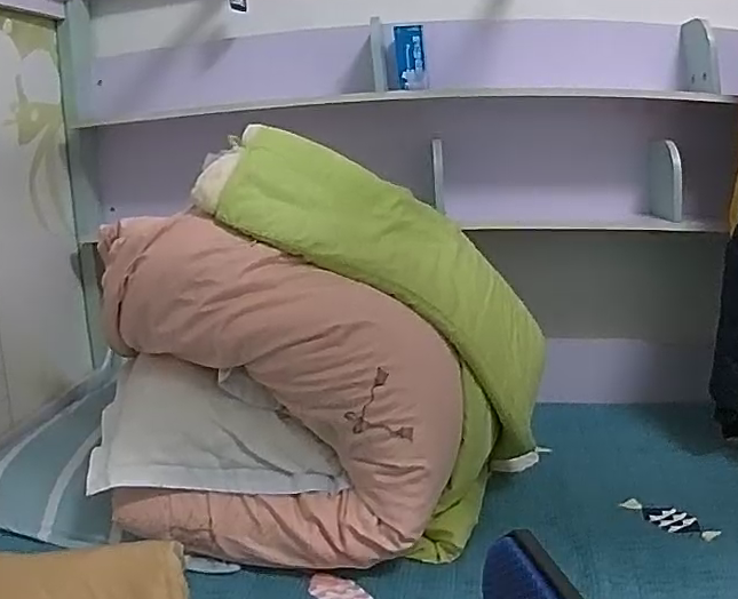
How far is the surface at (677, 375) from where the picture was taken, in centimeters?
Its depth is about 139.6 cm.
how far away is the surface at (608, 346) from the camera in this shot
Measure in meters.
Its depth is about 1.409 m.
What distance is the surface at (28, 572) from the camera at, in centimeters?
58.6 cm.
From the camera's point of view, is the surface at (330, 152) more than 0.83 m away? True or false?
True
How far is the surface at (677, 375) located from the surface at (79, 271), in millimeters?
Approximately 1307 mm.
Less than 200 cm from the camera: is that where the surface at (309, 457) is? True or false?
True
